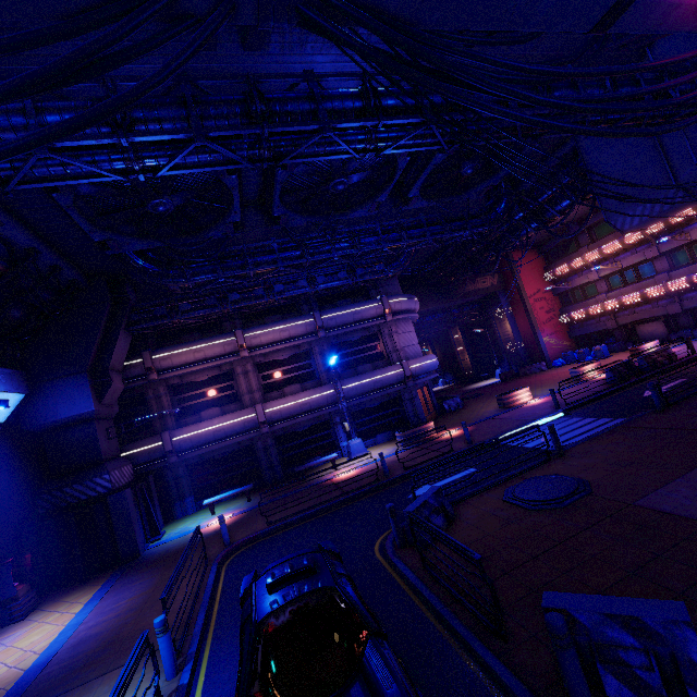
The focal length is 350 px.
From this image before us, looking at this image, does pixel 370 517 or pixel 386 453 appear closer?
pixel 370 517

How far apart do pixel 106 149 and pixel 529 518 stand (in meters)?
11.9

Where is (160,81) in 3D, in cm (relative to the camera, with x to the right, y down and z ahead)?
(-172, -245, 319)

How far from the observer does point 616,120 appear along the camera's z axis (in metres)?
10.4

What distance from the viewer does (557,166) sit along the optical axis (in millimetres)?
19000

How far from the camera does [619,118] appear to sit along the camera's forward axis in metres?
10.4

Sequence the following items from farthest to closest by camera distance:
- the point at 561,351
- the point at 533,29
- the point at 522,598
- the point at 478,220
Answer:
the point at 561,351 > the point at 478,220 > the point at 522,598 > the point at 533,29

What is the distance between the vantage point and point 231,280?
14.7 meters

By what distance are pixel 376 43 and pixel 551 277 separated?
3339 centimetres

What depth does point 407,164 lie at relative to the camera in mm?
14586

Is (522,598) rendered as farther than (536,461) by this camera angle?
No

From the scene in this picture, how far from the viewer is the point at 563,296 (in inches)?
1435

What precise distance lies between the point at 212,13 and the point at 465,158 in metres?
13.2

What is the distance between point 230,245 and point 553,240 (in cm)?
3236

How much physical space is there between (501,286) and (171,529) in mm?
35614

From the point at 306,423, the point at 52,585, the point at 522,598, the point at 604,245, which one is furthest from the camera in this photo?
the point at 604,245

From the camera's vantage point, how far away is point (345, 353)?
23734 mm

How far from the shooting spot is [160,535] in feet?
53.7

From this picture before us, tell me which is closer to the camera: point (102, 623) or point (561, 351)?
point (102, 623)

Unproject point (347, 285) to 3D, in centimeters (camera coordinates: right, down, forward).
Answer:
(-3, -374, 2081)

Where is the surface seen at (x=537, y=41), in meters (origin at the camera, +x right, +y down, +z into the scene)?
(5.82, -9.44, 10.73)

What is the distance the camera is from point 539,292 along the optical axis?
119ft

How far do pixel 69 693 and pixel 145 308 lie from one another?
14790 millimetres
